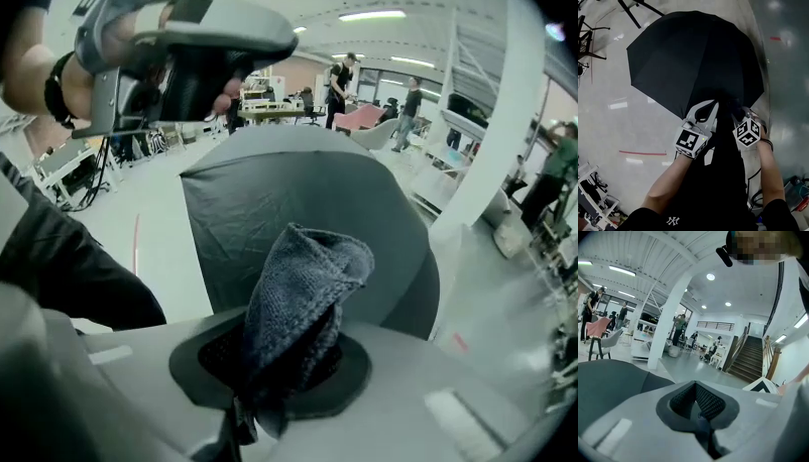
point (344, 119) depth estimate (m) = 2.16
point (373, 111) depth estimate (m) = 1.82
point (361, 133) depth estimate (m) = 0.93
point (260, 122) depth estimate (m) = 1.34
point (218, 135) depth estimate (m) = 3.18
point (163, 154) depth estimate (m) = 2.45
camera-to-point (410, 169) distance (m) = 2.30
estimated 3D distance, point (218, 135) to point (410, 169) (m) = 4.20
